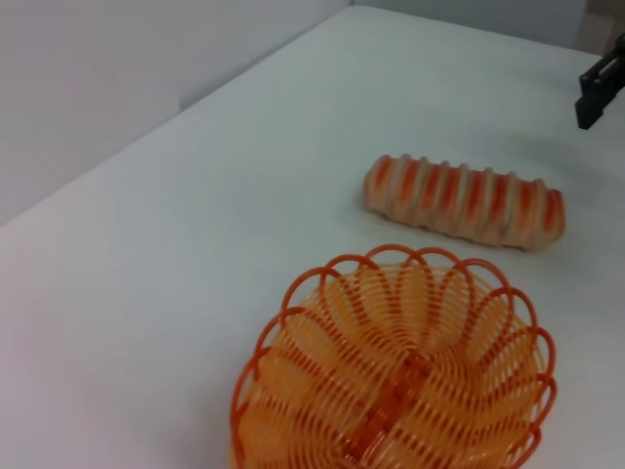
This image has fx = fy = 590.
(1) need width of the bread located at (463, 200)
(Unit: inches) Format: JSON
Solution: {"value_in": 2.0}
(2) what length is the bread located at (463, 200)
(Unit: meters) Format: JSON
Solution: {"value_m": 0.137}
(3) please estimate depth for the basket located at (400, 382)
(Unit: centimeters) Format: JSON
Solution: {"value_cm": 31.2}
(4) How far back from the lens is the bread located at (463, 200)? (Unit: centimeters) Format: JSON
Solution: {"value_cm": 40.5}
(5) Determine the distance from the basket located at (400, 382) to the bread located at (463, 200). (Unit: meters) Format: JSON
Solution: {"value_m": 0.148}
